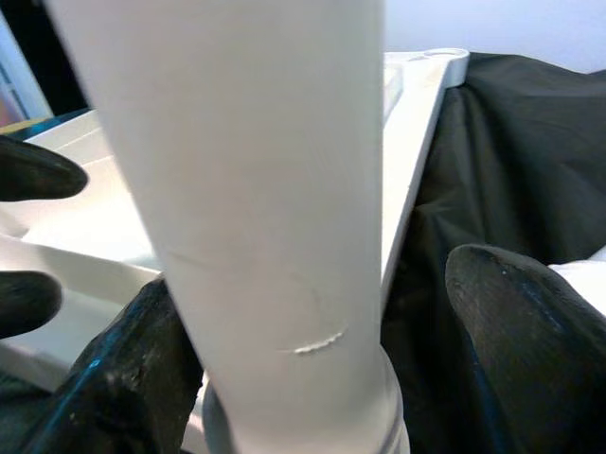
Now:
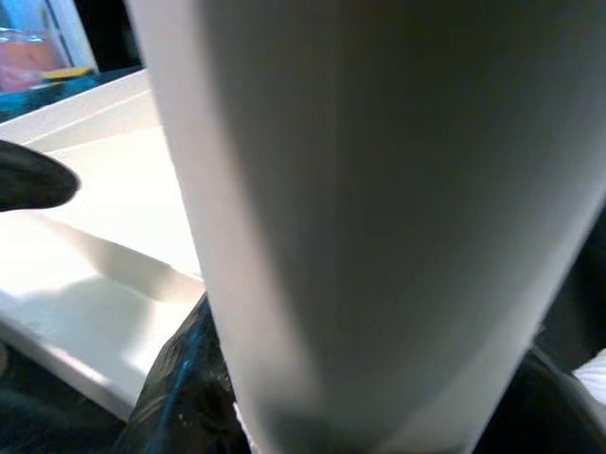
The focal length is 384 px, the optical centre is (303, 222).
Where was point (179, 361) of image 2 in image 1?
on the gripper
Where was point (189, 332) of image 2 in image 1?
on the gripper
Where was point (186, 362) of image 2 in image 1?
on the gripper
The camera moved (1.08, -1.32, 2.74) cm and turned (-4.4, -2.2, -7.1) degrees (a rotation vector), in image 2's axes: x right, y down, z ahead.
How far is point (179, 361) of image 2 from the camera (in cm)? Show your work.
Match in image 1: it moves with the camera, so can't triangulate
Depth by eye ≈ 6.1 cm
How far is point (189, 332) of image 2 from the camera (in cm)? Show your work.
Match in image 1: it moves with the camera, so can't triangulate
Depth by eye ≈ 6.4 cm
